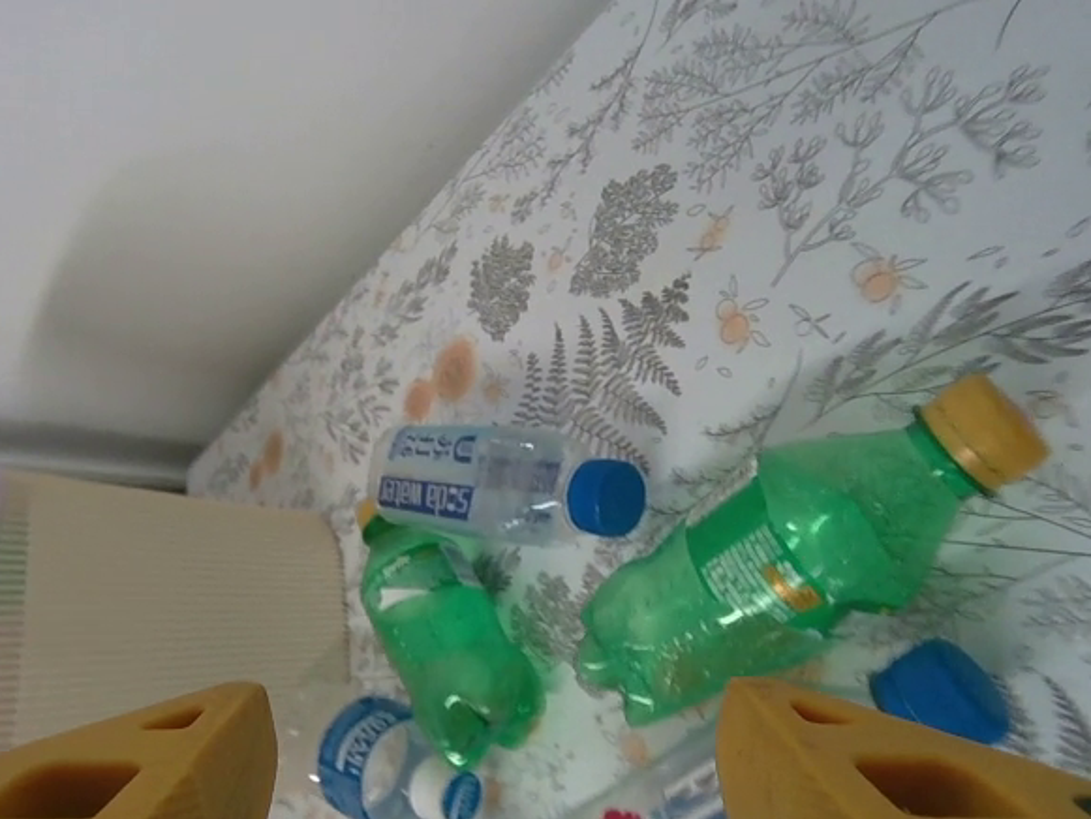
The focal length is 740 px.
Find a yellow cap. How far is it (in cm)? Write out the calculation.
Pixel: (971, 417)
Opposite edges: (947, 388), (1023, 475)
Span in pixels = √((1023 - 947)² + (475 - 388)²) = 116 px
Physical span ≈ 2.9 cm
Depth = focal length · physical span / span in pixels = 740 · 2.9 / 116 = 18.5 cm
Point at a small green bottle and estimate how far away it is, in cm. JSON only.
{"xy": [830, 526], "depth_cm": 20.8}
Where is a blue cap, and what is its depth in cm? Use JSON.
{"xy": [934, 686], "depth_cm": 19.7}
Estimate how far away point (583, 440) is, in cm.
36.3
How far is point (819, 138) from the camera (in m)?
0.284
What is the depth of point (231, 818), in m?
0.081
